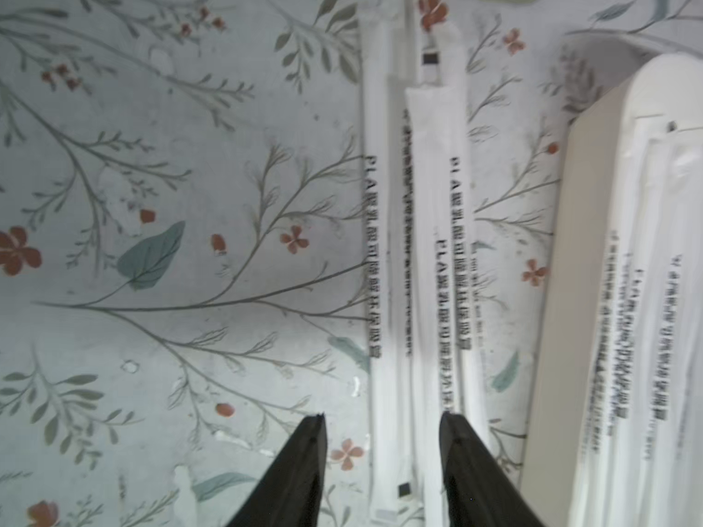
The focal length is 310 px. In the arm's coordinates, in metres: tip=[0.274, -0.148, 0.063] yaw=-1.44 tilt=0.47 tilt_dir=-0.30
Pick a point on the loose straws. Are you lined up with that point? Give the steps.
Loose straws: pixel (436, 126)
Going straight down, the gripper lands at: (368, 364)
Offset right in the image: about 0.032 m
Offset up in the image: about 0.106 m
Image right, in the arm's axes = (cos(yaw), sin(yaw)) = (cos(-1.44), sin(-1.44)) = (0.130, -0.991)
Image up, in the arm's axes = (-sin(yaw), cos(yaw)) = (0.991, 0.130)
Move = offset right * image right + offset up * image up = 0.032 * (0.130, -0.991) + 0.106 * (0.991, 0.130) = (0.109, -0.018) m
Target = tip + move = (0.274, -0.148) + (0.109, -0.018) = (0.383, -0.166) m
Length of the move = sqrt(0.109^2 + (-0.018)^2) = 0.110 m
Lined up (within 0.02 m)? 0.110 >= 0.02, so no
